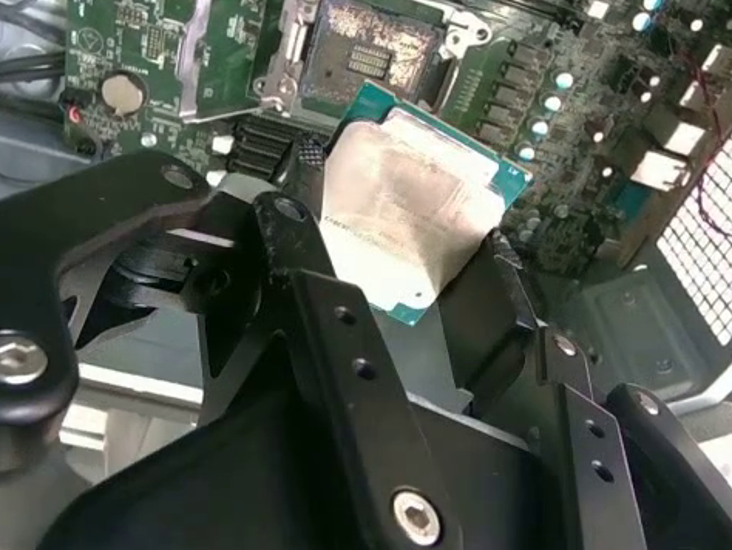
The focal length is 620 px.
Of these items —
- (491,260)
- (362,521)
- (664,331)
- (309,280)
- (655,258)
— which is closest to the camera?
(362,521)

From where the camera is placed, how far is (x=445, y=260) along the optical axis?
15.0 centimetres

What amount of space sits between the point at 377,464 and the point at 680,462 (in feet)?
0.199

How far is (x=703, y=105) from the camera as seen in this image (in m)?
0.288

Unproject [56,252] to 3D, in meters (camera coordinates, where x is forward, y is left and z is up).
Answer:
(0.074, 0.038, 0.003)

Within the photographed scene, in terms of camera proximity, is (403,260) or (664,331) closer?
(403,260)

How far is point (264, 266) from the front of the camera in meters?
0.098

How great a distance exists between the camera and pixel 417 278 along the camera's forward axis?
0.153 meters

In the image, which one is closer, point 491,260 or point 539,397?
point 539,397

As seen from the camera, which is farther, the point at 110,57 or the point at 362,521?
the point at 110,57

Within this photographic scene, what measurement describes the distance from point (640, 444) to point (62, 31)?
0.314m

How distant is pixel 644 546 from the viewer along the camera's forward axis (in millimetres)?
76

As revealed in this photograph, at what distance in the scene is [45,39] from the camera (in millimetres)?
302

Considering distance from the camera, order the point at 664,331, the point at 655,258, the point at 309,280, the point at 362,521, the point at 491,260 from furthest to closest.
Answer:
the point at 655,258
the point at 664,331
the point at 491,260
the point at 309,280
the point at 362,521

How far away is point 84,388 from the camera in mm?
216

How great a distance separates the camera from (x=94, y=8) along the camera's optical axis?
278 millimetres

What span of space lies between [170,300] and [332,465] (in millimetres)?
49

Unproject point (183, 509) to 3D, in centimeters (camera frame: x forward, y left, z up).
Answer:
(6.0, 1.8, -2.3)

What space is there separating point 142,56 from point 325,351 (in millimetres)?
265

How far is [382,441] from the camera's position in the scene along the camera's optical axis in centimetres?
6.9

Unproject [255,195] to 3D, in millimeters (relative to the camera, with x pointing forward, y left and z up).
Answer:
(120, 22, 16)

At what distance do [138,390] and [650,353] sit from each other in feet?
0.699
